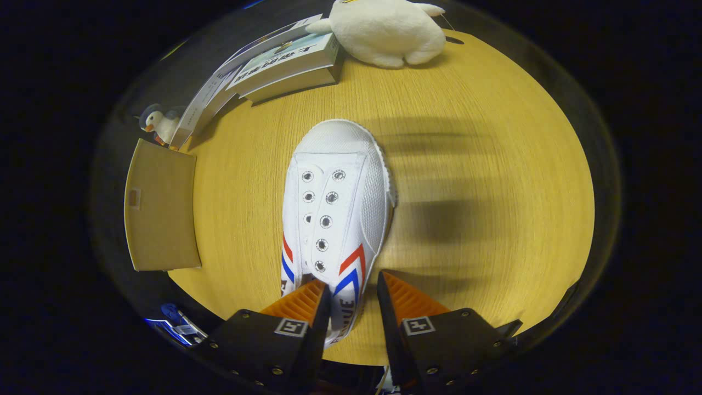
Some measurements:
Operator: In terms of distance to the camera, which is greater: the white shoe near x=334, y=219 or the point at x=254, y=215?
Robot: The point at x=254, y=215 is further.
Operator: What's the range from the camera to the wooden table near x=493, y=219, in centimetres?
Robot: 13.7 centimetres or so.
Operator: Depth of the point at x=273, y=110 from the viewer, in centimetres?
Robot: I'd estimate 21.9 centimetres.
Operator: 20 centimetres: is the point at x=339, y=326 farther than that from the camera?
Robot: Nope
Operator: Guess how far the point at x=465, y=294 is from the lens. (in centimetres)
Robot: Approximately 13.6 centimetres.
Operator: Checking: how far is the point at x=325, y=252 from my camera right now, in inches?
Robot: Estimated at 4.9 inches.
